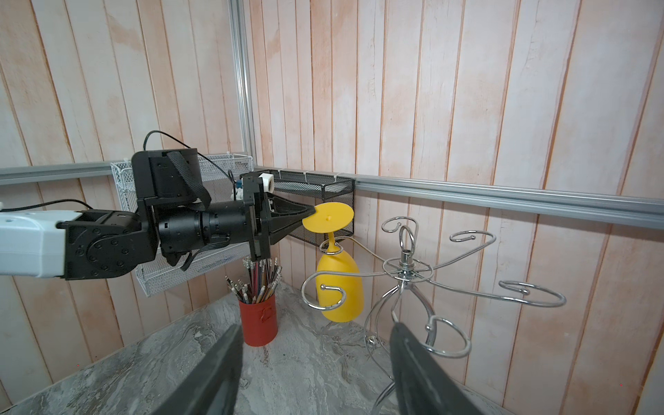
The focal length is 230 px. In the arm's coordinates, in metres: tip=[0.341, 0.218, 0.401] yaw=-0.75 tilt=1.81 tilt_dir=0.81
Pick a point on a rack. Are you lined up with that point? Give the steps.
Rack: pixel (409, 267)
Spot straight below the gripper: below the picture
Offset right in the picture ~ 0.108 m
Offset up in the picture ~ 0.162 m
Picture right, in the arm's axes = (cos(yaw), sin(yaw)) = (cos(-0.75), sin(-0.75)) = (0.732, -0.682)
Picture up, in the arm's axes = (-sin(yaw), cos(yaw)) = (0.682, 0.732)
Move = offset right * picture right + offset up * picture up = 0.108 * (0.732, -0.682) + 0.162 * (0.682, 0.732) = (0.190, 0.045) m
Goal = tip + move = (0.341, 0.218) + (0.190, 0.045) = (0.531, 0.263) m
Length of the move = sqrt(0.190**2 + 0.045**2) = 0.195 m
Lined up (within 0.02 m)? 0.195 >= 0.02, so no
